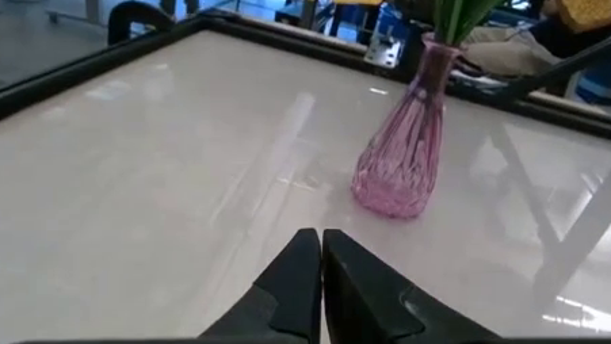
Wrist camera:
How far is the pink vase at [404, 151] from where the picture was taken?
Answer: The pink vase at [404, 151] is at a depth of 0.368 meters.
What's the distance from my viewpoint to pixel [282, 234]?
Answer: In camera coordinates, pixel [282, 234] has a depth of 0.336 meters.
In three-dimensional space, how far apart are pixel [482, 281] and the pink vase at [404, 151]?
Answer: The vector from pixel [482, 281] to the pink vase at [404, 151] has a length of 0.118 meters.
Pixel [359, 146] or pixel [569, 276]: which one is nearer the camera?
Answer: Of the two, pixel [359, 146] and pixel [569, 276], the one nearest the camera is pixel [569, 276].
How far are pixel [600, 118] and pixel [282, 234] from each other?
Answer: Pixel [600, 118] and pixel [282, 234] are 0.637 meters apart.
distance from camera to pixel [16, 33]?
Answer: In camera coordinates, pixel [16, 33] has a depth of 2.487 meters.
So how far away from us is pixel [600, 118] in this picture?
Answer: Pixel [600, 118] is at a depth of 0.723 meters.
